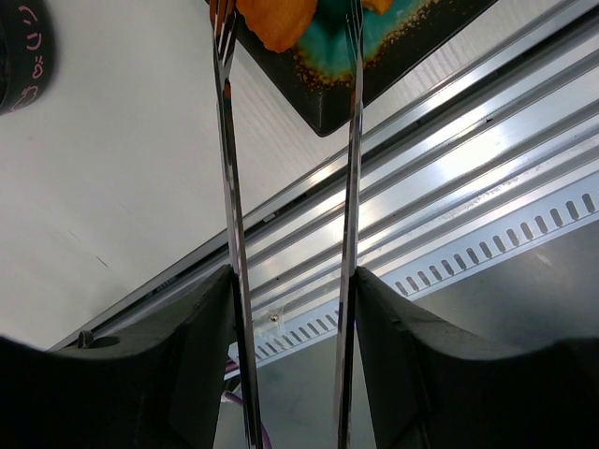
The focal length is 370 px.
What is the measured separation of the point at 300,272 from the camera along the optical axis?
330 millimetres

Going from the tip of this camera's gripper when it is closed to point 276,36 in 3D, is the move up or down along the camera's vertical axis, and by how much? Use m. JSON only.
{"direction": "up", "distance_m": 0.126}

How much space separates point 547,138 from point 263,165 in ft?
0.659

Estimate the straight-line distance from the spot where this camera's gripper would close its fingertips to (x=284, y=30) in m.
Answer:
0.140

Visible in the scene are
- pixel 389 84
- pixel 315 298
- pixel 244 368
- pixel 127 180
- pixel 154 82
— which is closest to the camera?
pixel 244 368

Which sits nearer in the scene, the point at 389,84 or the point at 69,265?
the point at 389,84

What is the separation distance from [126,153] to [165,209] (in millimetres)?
54

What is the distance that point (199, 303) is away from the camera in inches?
3.99

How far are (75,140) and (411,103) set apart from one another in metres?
0.258

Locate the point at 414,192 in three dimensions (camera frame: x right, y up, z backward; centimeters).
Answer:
(8.7, 2.7, -27.8)

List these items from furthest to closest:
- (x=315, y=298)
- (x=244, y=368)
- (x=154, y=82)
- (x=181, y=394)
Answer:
(x=315, y=298) > (x=154, y=82) > (x=244, y=368) > (x=181, y=394)

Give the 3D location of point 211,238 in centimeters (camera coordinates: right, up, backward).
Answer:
(-7.9, -0.9, -32.2)

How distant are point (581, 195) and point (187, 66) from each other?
296mm

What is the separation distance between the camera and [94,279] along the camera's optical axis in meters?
0.365

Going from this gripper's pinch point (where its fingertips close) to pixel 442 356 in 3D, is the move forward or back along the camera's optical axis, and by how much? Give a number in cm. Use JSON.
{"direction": "back", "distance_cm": 9.0}

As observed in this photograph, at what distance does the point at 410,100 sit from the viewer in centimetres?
24.6

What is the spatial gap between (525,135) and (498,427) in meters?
0.253

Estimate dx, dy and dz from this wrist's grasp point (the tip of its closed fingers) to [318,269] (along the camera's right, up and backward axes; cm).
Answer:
(1.8, -1.8, -17.6)

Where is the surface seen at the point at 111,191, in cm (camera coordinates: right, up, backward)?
(-16.1, 3.1, -30.9)

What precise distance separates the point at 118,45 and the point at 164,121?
5.6 centimetres

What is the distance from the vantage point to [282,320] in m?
0.361

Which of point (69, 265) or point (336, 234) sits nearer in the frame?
point (336, 234)

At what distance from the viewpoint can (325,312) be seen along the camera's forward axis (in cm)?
35.0

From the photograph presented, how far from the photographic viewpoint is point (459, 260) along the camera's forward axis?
303 mm

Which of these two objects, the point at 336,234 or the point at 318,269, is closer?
the point at 336,234

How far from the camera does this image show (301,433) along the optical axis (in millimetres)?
463

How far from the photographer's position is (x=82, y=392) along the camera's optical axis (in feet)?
0.150
